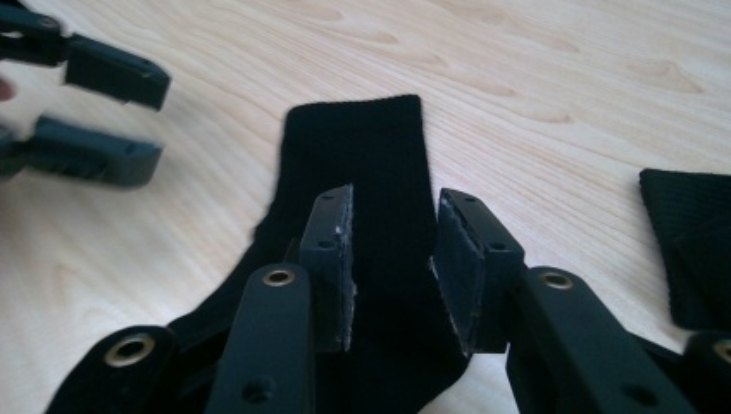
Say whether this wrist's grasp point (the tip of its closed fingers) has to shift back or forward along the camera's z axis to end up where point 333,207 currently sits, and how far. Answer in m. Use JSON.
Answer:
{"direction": "back", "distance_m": 0.022}

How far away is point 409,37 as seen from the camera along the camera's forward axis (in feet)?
0.804

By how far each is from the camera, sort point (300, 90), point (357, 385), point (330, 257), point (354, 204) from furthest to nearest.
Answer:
point (300, 90) → point (354, 204) → point (357, 385) → point (330, 257)

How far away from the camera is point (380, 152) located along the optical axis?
0.190 m

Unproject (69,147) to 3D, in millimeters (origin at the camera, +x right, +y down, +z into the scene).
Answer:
(-103, -21, 130)

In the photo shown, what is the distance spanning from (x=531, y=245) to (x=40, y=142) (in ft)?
0.619

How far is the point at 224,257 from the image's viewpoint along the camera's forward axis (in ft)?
0.548

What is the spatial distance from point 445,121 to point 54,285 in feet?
0.664

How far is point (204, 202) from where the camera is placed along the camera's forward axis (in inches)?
7.26

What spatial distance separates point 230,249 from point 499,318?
12.9 cm

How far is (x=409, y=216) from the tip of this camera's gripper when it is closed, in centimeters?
5.9

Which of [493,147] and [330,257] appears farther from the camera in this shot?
[493,147]

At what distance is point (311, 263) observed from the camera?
74 mm

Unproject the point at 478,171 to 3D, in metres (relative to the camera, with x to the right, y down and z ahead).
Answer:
(0.056, -0.017, 0.183)

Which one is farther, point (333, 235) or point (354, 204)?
point (354, 204)

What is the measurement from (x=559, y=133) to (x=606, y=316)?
0.514 ft

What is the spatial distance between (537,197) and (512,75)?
0.086 metres

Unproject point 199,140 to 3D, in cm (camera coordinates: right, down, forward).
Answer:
(-9.2, -3.7, 20.7)

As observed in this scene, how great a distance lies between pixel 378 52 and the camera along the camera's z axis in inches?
9.39

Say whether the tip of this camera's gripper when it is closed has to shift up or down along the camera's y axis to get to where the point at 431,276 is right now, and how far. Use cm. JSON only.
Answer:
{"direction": "down", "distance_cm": 2.2}

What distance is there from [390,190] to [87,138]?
12.1 centimetres

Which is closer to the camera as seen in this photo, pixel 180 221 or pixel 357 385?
pixel 357 385

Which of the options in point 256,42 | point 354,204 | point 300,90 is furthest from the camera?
point 256,42

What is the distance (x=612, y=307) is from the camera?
0.473ft

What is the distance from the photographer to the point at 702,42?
22.3cm

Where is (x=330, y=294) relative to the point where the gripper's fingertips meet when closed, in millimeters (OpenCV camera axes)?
(-16, 11, -37)

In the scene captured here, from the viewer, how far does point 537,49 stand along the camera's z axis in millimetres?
230
